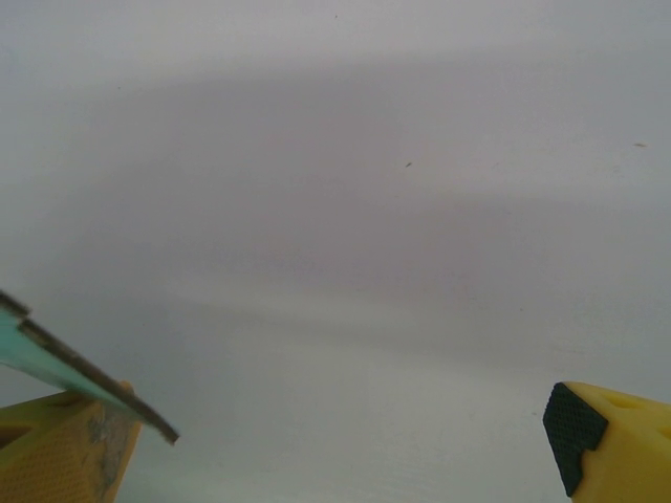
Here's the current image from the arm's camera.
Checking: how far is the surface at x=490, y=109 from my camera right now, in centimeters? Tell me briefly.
That's 26.2 cm.

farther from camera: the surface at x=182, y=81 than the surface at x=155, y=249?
Yep

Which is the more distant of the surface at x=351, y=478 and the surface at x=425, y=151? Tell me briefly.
That would be the surface at x=425, y=151.

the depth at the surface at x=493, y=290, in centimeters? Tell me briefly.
About 21.5 cm.

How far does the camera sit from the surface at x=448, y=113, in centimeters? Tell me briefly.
Depth: 26.7 cm.

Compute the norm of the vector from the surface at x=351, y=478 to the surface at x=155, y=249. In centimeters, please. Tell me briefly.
I get 18.7 cm.

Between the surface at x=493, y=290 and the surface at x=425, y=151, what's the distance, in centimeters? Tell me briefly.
About 9.9 cm, straight-line.

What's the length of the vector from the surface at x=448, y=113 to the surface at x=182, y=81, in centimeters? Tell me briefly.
They're about 22.0 cm apart.

